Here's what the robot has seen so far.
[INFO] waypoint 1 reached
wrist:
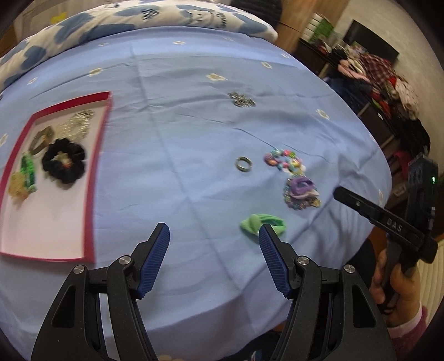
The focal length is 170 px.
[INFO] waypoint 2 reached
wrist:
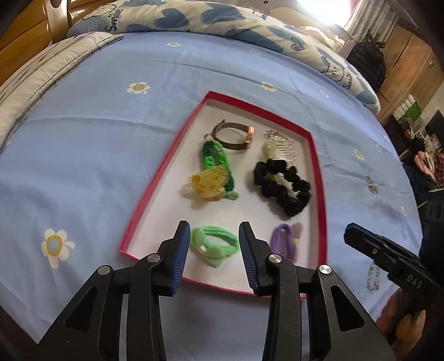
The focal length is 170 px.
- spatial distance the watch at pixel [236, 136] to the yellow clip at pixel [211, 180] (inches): 5
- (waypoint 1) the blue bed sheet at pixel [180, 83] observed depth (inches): 13
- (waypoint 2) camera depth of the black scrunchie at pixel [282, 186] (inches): 8
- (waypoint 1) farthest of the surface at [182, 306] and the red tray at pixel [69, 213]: red tray at pixel [69, 213]
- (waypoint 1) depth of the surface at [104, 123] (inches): 9
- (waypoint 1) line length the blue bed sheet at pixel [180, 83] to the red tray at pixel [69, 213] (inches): 13
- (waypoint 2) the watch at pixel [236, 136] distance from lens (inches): 10
